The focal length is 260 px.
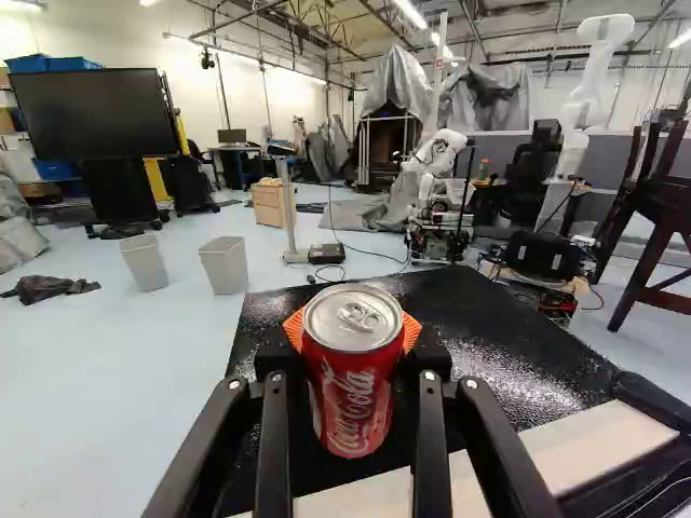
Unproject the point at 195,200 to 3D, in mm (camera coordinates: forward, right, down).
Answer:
(4160, -2598, -1128)

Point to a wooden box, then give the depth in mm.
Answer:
(270,206), 3387 mm

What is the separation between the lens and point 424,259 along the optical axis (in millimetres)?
2441

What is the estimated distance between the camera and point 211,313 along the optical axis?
178.4 cm

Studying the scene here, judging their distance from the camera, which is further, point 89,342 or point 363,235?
point 363,235

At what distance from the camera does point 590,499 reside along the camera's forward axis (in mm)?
197

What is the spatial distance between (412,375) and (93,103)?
407.4 cm

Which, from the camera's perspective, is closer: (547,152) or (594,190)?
(547,152)

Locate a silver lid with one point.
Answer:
[352, 317]

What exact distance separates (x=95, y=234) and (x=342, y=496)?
182.83 inches

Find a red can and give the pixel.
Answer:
(348,393)

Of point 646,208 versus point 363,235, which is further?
point 363,235

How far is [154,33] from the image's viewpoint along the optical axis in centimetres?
445.5

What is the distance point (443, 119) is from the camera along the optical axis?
10.460 ft

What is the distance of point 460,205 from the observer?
7.512ft

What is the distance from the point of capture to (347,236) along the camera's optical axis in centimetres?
318.6

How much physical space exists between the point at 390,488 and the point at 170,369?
1.546m

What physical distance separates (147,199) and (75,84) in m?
1.302

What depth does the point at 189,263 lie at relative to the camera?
2.524m

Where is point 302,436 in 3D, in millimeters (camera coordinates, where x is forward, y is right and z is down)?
(242, -50, 157)
